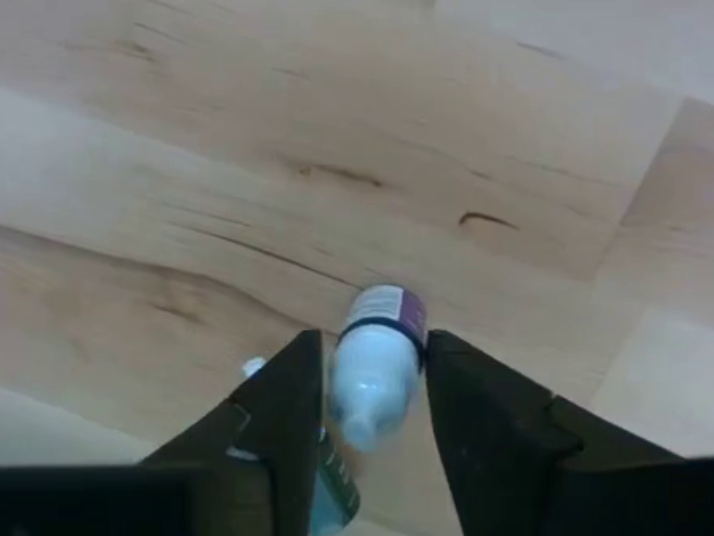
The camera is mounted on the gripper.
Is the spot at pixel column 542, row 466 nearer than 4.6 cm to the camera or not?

Nope

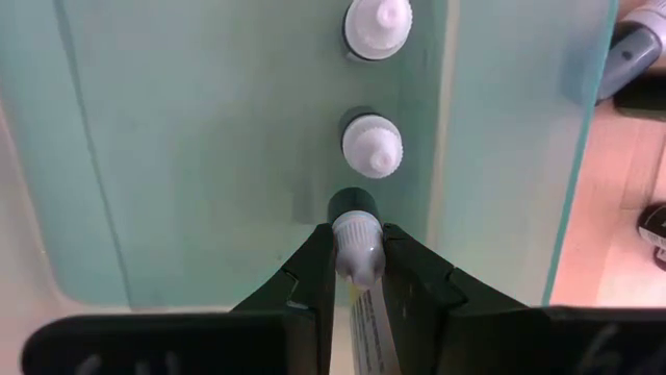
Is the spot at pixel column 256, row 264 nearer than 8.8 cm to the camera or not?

Nope

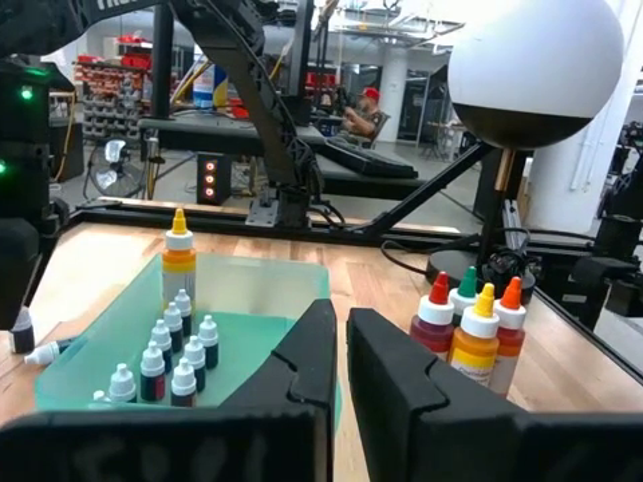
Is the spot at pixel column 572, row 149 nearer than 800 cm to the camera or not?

Yep

